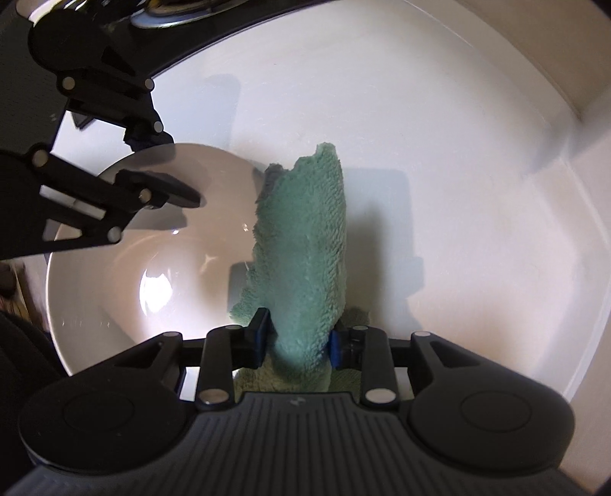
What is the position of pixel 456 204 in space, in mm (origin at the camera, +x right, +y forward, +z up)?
(148, 232, 41)

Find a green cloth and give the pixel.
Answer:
(306, 248)

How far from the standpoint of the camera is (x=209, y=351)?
78 mm

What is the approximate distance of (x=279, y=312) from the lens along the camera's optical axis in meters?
0.12

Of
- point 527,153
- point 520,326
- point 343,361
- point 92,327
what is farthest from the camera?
point 527,153

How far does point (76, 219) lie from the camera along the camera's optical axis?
102mm

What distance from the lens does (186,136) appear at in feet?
0.77

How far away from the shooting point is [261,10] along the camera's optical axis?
0.28m

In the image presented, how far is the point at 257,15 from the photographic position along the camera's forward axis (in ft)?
0.89

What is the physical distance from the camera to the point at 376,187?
0.23m

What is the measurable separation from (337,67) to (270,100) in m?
0.09

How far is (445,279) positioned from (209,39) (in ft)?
1.21

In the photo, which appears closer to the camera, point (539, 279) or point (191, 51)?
point (539, 279)

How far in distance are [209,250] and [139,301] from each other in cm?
7.3

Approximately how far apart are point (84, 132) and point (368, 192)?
313 mm

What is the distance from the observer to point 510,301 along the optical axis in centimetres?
21.4

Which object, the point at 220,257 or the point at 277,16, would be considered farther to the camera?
the point at 277,16

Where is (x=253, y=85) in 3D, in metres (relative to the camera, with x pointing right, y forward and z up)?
(-0.046, 0.249, 0.164)
